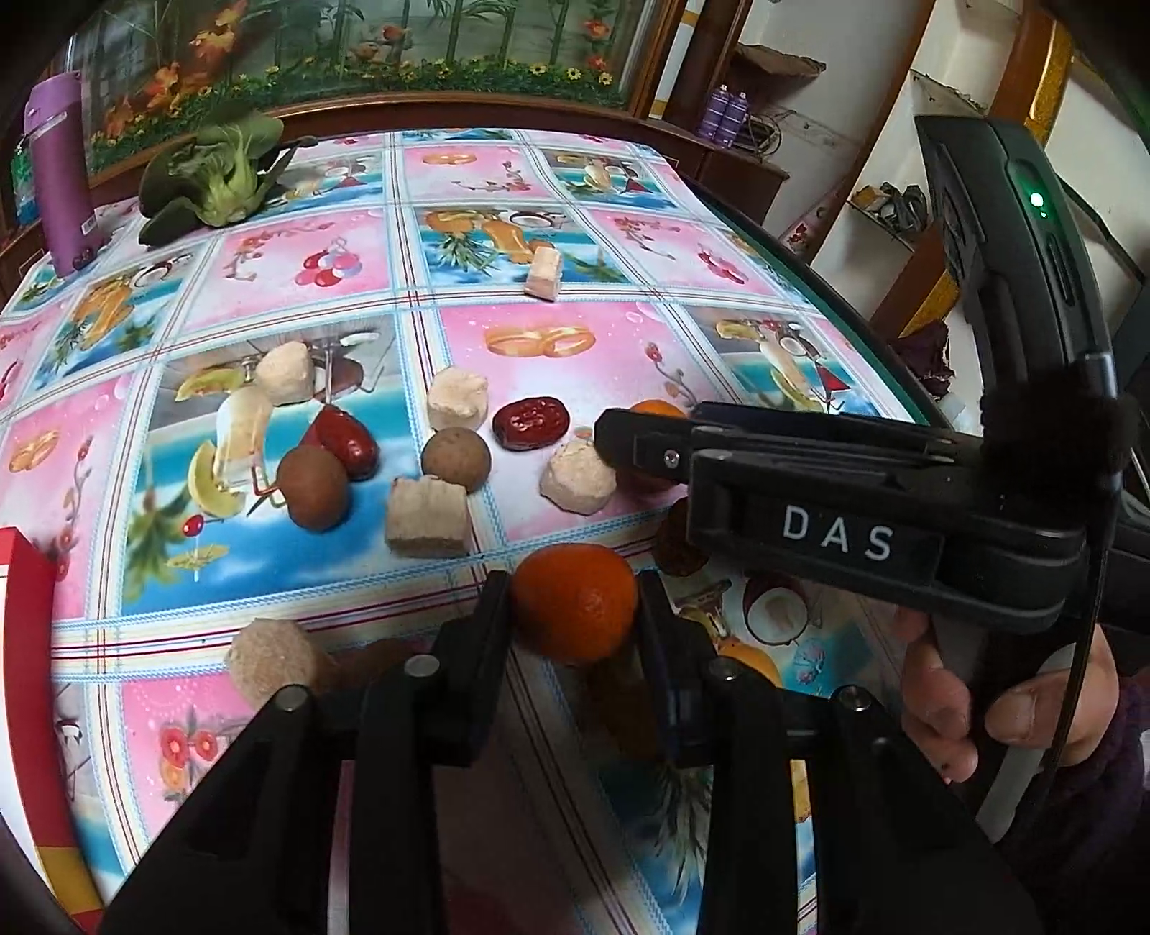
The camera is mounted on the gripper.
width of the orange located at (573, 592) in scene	0.03 metres
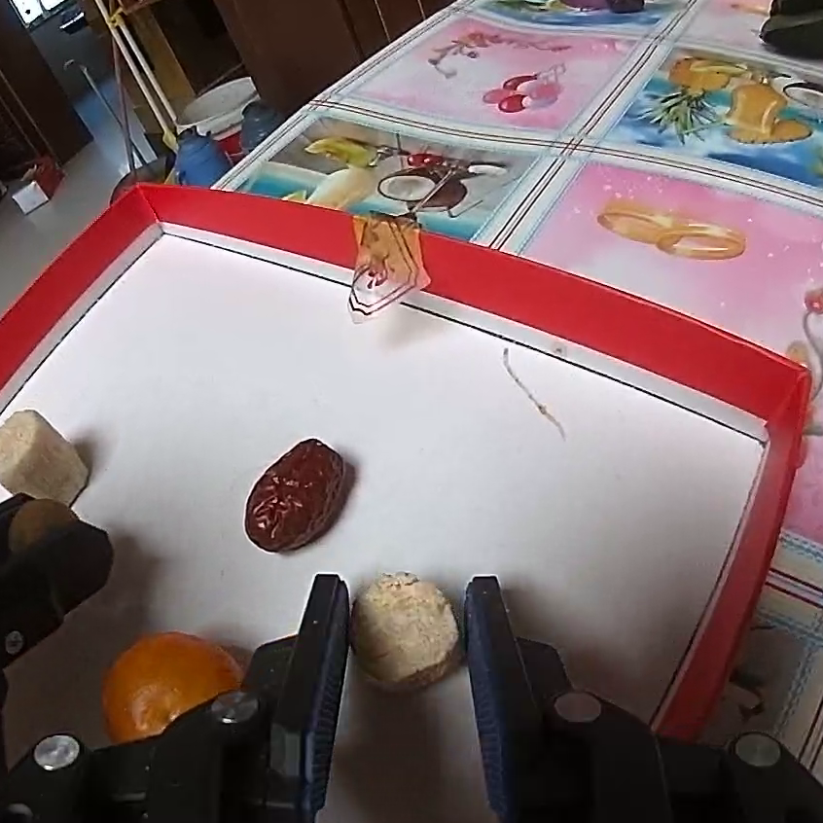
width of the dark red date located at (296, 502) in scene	0.02 metres
